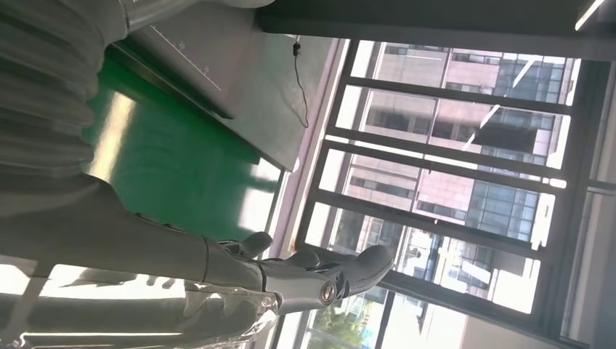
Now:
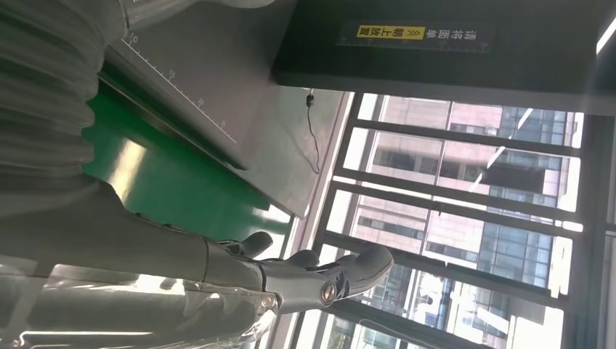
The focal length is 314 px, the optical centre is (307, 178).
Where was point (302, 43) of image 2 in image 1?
out of view
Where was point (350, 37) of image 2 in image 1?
out of view
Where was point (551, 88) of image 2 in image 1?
[533, 33]
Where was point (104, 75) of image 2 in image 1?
hidden
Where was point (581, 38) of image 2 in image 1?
out of view
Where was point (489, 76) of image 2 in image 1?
[473, 21]
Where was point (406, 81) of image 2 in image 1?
[391, 26]
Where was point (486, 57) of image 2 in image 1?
[472, 1]
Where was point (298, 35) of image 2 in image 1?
out of view
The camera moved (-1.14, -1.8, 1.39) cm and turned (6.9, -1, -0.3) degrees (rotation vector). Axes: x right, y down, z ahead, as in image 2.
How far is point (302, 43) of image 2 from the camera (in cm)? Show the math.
Same point in image 1: out of view, so can't triangulate
Depth by eye ≈ 43.5 cm
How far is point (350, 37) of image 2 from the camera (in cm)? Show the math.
Same point in image 1: out of view, so can't triangulate
Depth by eye ≈ 41.9 cm
